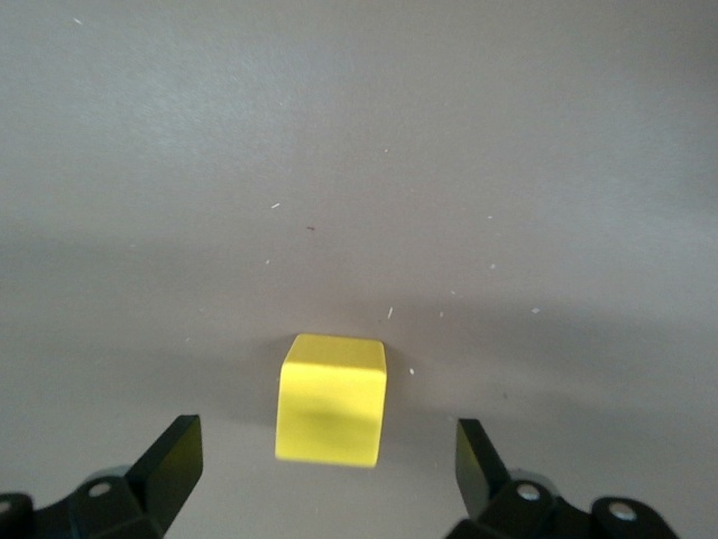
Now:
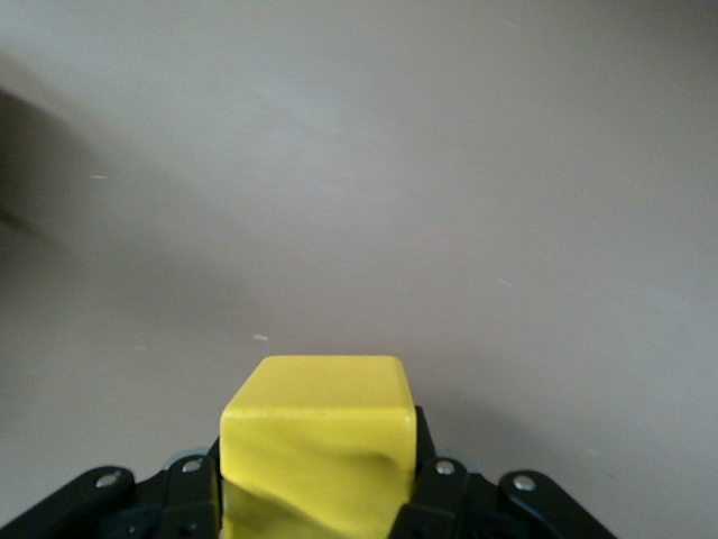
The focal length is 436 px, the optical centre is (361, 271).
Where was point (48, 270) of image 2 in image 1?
out of view
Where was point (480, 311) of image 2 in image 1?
[62, 79]
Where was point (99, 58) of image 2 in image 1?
out of view
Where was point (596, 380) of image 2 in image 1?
[240, 116]
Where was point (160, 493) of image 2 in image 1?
on the gripper
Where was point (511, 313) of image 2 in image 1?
[101, 68]
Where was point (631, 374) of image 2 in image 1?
[279, 91]
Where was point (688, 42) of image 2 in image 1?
out of view
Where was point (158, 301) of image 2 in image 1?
out of view
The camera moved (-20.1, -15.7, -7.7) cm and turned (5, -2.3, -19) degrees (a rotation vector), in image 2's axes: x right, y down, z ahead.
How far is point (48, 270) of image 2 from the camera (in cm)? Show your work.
In image 1: out of view, so can't triangulate
Depth by eye ≈ 35.8 cm
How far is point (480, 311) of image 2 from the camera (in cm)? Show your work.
In image 1: (62, 79)
Lens distortion: small
With the camera's turn undone = (62, 79) rotated by (-5, 2.3, 19) degrees = (165, 49)
Shift in x = 165 − 480 = -315 px
Pixels from centre = 165 − 361 = -196 px
Depth = (focal length × move right − pixels from centre × move ahead) / shift = (436 × (-20.1) − (-196) × (-7.7)) / (-315) = (-8763.6 − 1509.2) / (-315) = -10272.8 / (-315) = 32.6 cm
